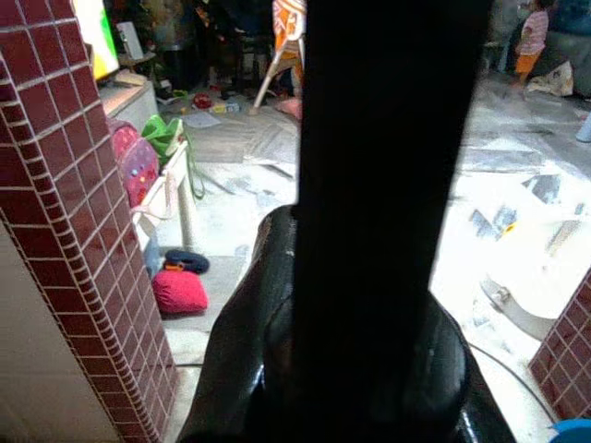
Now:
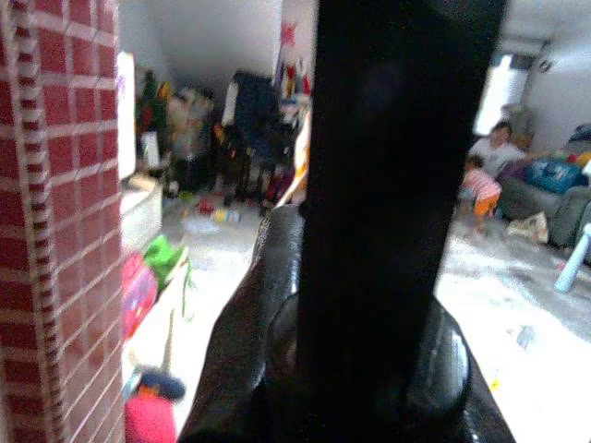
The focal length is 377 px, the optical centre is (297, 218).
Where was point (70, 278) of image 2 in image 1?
[39, 104]
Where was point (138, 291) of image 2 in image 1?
[138, 158]
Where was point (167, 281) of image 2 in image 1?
[168, 156]
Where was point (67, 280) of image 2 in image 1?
[36, 105]
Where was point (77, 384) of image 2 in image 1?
[82, 224]
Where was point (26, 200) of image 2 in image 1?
out of view
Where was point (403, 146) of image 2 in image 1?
on the gripper
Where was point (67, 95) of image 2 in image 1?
out of view
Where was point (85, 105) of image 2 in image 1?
out of view
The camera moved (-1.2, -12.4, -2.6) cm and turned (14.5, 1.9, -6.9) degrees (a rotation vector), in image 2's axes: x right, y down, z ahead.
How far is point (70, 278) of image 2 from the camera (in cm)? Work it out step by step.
Match in image 1: (39, 104)
Lens distortion: small
Without the rotation = (39, 104) rotated by (-14.5, -1.9, 6.9) degrees = (44, 172)
Parallax in y = 172 - 278 = -106 px
Pixels from centre = 172 - 218 = -46 px
Depth = (focal length × move down - pixels from centre × move ahead) / parallax = (377 × (-12.4) - (-46) × (-2.6)) / (-106) = (-4674.8 - 119.6) / (-106) = -4794.4 / (-106) = 45.2 cm
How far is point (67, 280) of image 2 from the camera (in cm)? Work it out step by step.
Match in image 1: (36, 105)
Lens distortion: small
Without the rotation = (36, 105) rotated by (-14.5, -1.9, 6.9) degrees = (41, 172)
Parallax in y = 172 - 280 = -108 px
Pixels from centre = 172 - 218 = -46 px
Depth = (focal length × move down - pixels from centre × move ahead) / parallax = (377 × (-12.4) - (-46) × (-2.6)) / (-108) = (-4674.8 - 119.6) / (-108) = -4794.4 / (-108) = 44.4 cm
